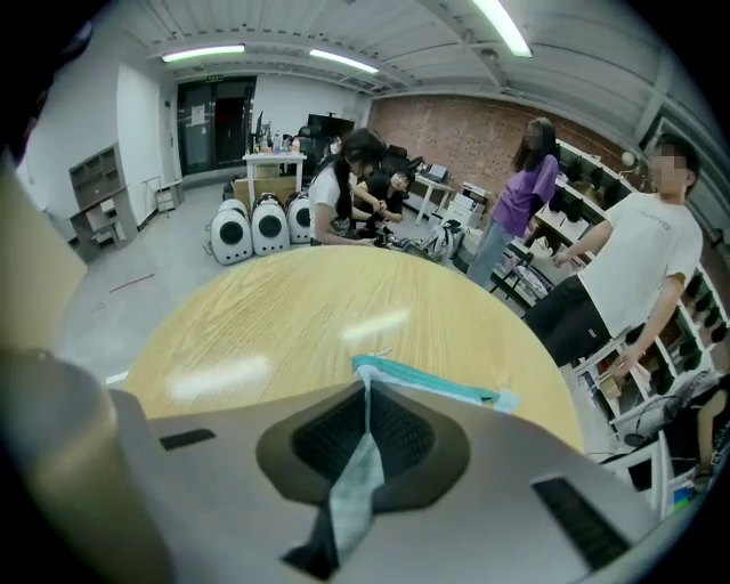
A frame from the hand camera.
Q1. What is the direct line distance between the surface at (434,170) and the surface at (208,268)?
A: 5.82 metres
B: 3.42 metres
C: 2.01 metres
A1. B

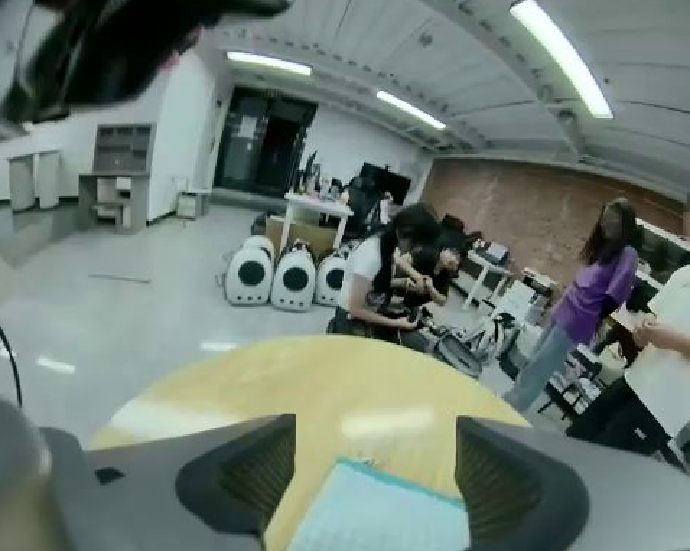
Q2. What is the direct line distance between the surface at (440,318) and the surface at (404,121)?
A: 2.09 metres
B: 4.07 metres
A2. B

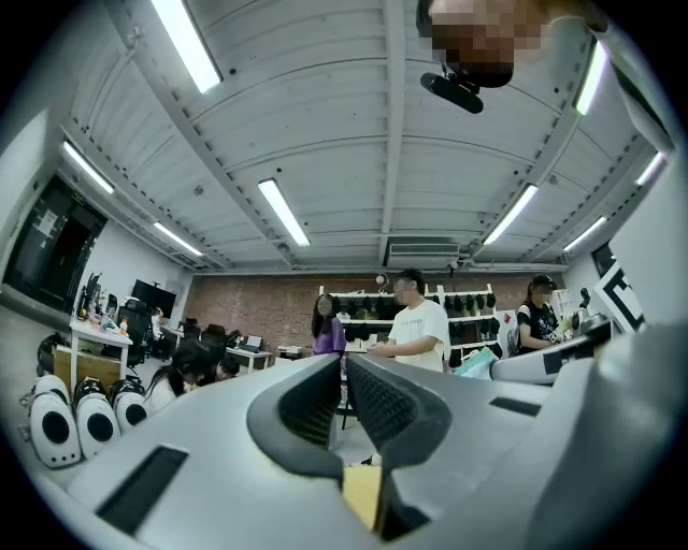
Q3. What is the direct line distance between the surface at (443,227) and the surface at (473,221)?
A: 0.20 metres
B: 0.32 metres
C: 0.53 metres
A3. C

